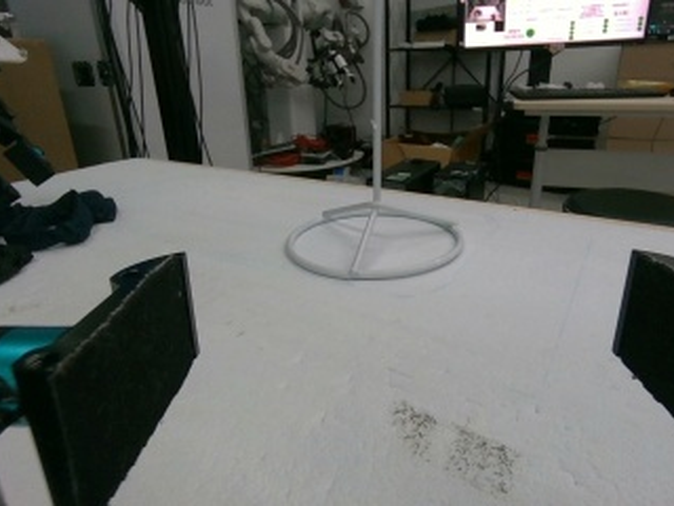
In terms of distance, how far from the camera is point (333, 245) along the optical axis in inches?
14.10

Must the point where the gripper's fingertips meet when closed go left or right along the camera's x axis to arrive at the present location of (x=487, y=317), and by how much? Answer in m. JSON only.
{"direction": "right", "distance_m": 0.070}

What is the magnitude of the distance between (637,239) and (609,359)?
0.570 feet

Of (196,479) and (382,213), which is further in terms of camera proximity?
(382,213)

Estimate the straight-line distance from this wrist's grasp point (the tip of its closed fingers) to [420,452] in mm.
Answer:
87

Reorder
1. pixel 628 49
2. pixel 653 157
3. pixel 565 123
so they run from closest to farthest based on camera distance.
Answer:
1. pixel 653 157
2. pixel 628 49
3. pixel 565 123

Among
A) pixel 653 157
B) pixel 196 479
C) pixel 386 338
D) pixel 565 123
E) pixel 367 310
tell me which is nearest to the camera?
pixel 196 479

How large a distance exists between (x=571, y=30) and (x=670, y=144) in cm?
93.5

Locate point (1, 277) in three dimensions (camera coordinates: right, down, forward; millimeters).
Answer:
(-230, 17, 321)

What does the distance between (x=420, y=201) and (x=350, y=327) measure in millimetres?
239

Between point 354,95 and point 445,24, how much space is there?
33.14 inches

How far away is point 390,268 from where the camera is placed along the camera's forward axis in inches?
12.36

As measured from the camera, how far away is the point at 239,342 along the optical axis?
0.790 ft

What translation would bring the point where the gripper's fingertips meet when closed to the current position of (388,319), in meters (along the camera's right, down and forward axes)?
(0.015, 0.029, 0.142)

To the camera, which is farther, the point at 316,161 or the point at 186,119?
the point at 316,161

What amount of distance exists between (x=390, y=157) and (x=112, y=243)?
242.2 centimetres

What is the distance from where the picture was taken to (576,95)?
1342mm

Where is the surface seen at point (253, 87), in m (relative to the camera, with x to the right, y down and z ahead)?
(-0.573, -1.144, 3.183)

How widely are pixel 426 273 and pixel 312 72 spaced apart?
3058 mm

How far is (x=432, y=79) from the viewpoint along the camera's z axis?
324.7cm

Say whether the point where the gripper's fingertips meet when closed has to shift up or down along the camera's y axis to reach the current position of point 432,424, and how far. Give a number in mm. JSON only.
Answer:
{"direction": "down", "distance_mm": 60}

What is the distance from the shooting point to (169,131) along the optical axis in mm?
1510

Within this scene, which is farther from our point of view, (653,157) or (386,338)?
(653,157)

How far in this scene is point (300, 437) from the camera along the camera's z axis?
0.18 meters

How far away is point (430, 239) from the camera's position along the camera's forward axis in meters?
0.36

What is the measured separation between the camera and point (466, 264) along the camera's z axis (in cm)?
31.4

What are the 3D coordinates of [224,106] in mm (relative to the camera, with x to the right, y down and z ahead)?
(-643, -839, 2641)
